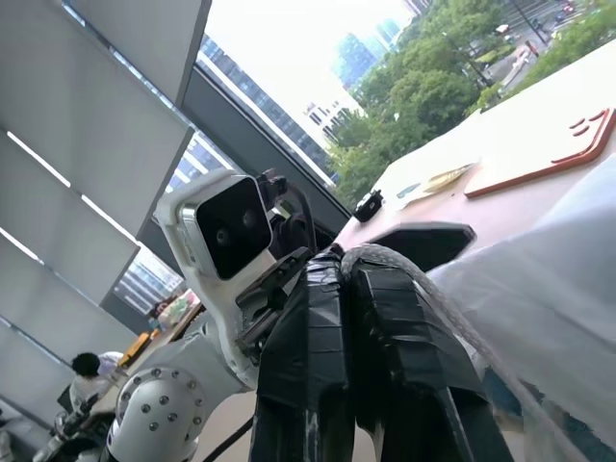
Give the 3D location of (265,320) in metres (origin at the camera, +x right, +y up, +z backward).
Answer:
(-0.019, -0.044, -0.199)

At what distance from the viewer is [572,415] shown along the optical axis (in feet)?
0.570

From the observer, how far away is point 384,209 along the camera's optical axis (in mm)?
762

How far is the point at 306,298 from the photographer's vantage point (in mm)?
71

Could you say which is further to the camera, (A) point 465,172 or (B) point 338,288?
(A) point 465,172

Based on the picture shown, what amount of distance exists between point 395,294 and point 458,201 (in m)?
0.510

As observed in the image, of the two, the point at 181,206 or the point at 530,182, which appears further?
the point at 530,182

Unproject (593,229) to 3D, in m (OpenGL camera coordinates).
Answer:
(0.163, 0.004, -0.211)

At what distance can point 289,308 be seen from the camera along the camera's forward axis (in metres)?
0.073

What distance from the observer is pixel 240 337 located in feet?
0.705

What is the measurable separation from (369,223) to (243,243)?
61.1 centimetres

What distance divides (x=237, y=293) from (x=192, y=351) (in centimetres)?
6.0

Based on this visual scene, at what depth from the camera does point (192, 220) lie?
175 millimetres

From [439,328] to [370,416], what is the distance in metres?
0.019

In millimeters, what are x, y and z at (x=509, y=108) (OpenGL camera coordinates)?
(343, 213, -623)

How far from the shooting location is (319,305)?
2.67 inches

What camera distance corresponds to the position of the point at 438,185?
614 mm

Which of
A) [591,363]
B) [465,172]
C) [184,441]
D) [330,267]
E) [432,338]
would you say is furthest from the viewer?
[465,172]

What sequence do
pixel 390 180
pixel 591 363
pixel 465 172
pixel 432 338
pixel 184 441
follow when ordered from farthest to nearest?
pixel 390 180 → pixel 465 172 → pixel 184 441 → pixel 591 363 → pixel 432 338

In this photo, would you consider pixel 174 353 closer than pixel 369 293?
No

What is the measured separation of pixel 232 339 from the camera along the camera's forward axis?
0.703 feet

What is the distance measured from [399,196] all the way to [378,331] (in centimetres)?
68.8

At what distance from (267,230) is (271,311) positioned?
0.137ft
